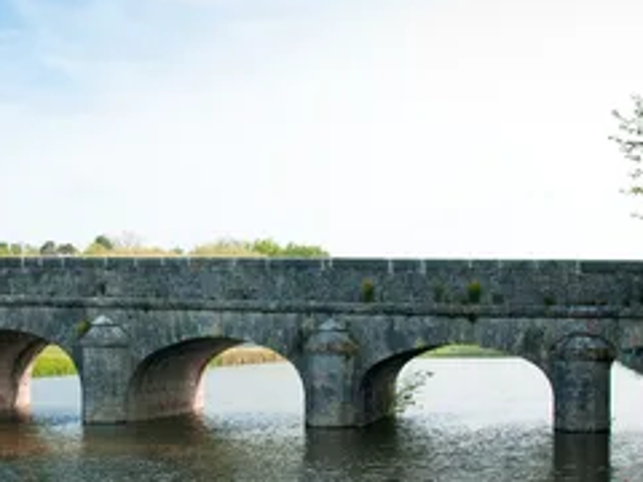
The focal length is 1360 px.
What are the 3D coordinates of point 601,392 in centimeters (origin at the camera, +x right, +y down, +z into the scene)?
(586, 321, 2925)

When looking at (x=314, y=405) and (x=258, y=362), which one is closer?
(x=314, y=405)

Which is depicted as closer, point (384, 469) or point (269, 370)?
point (384, 469)

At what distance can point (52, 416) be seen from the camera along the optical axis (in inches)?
1417

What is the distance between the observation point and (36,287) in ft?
109

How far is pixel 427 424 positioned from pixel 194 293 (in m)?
6.46

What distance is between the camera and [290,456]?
26.5m

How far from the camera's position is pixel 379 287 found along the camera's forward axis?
3056cm

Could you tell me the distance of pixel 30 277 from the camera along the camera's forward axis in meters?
33.3

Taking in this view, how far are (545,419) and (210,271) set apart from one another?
944cm

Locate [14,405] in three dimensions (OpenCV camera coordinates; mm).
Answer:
(-8965, 4815, 39111)

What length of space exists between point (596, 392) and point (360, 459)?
19.7ft

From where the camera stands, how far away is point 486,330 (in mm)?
29774

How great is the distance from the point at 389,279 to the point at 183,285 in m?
5.03

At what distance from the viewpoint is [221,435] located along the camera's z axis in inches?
1219

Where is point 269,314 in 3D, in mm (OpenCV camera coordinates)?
(-1204, 1695, 31265)

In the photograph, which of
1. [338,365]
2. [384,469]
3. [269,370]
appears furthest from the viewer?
[269,370]

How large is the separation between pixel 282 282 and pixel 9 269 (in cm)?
726

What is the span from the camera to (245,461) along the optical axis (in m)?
25.8

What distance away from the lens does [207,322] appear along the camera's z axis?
31.8 m

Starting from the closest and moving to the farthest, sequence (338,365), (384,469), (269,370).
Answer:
(384,469) < (338,365) < (269,370)

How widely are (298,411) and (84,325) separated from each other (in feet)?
26.0

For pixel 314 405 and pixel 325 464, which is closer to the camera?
pixel 325 464
